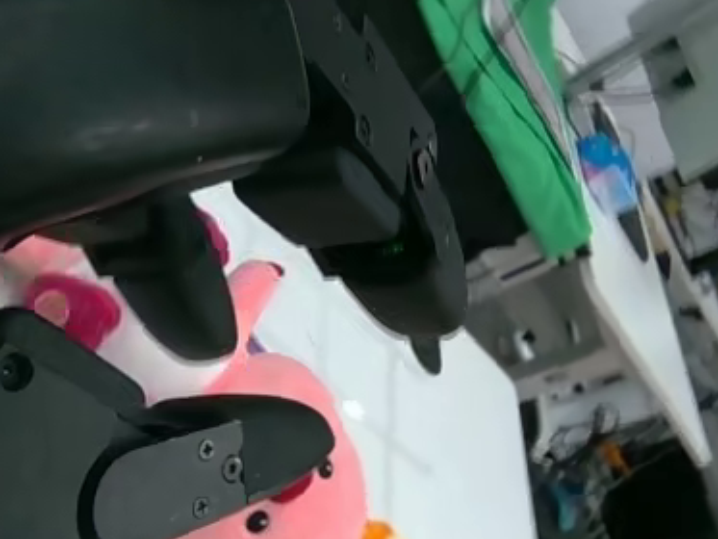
Measured in 3D, the distance from the spot at pixel (68, 181) to the spot at pixel (680, 79) is 164.2cm.
Relative to the camera, the spot at pixel (472, 49) sits at a depth of 91.6cm.
Judging by eye, the spot at pixel (68, 181) is 6.9cm from the camera.
The estimated depth of the spot at pixel (393, 24) from the camera is 87.1cm.
